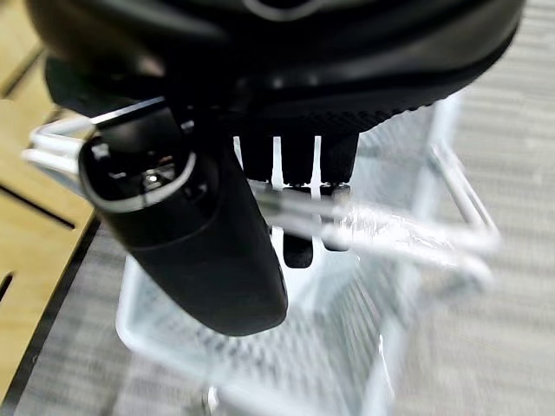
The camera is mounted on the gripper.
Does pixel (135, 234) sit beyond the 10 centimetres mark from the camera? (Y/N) N
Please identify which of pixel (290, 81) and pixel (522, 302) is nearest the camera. pixel (290, 81)
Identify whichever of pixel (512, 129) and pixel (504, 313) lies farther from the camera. pixel (512, 129)
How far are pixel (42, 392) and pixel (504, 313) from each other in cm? around 99.7 centimetres
